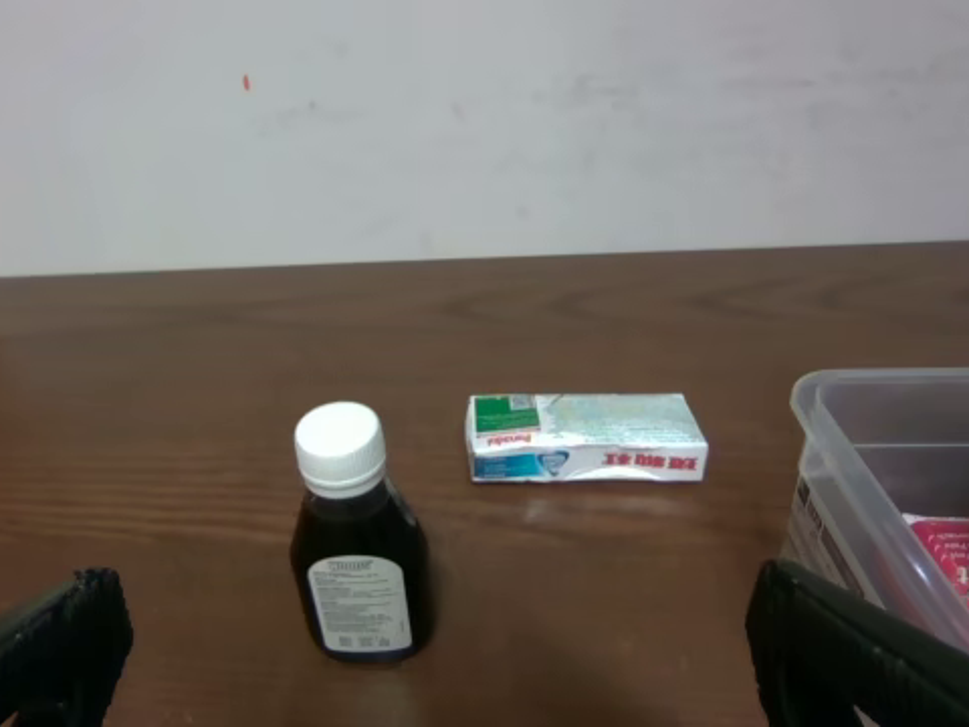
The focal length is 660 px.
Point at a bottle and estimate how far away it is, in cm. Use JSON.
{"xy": [358, 542], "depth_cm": 23.1}
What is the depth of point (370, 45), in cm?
51.1
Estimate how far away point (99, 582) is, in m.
0.09
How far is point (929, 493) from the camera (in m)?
0.27
